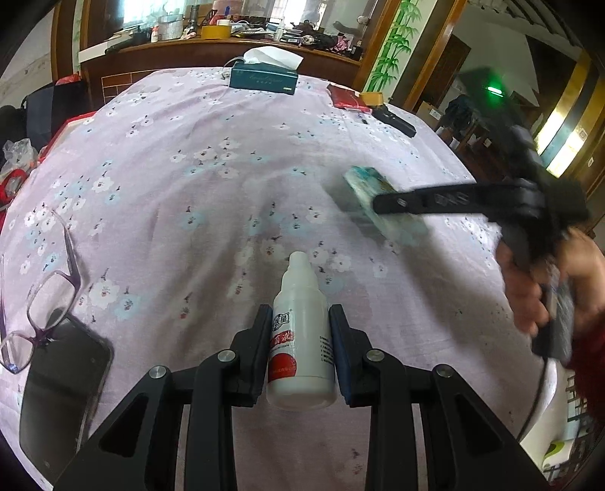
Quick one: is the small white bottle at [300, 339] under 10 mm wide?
No
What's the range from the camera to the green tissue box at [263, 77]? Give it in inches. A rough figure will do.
15 in from the camera.
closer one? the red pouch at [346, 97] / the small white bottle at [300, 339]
Going with the small white bottle.
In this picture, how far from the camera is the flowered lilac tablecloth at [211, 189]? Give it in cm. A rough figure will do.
The flowered lilac tablecloth at [211, 189] sits about 22 cm away.
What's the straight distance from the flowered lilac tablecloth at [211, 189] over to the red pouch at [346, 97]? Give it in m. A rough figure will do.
Roughly 0.45 m.
